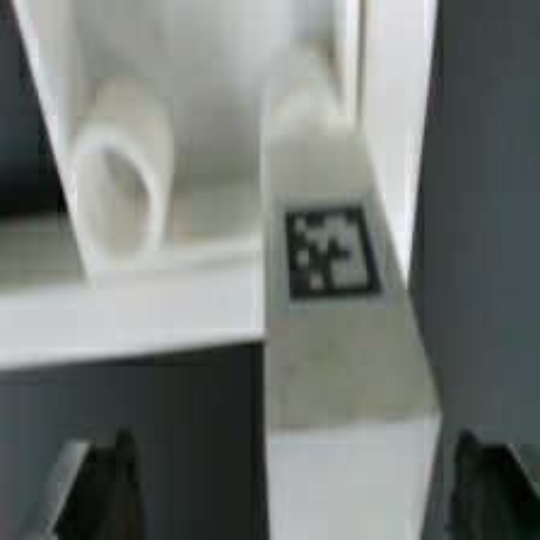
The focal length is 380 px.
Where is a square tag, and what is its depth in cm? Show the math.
Position in the image: (326, 249)
Edge pixels: (287, 255), (371, 249)
Span in pixels = sqrt((371 - 287)^2 + (255 - 249)^2) = 84 px
Real span ≈ 2.0 cm
Distance = focal length * real span / span in pixels = 380 * 2.0 / 84 = 9.0 cm
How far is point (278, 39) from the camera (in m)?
0.145
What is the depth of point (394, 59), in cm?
12.2
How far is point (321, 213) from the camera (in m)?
0.098
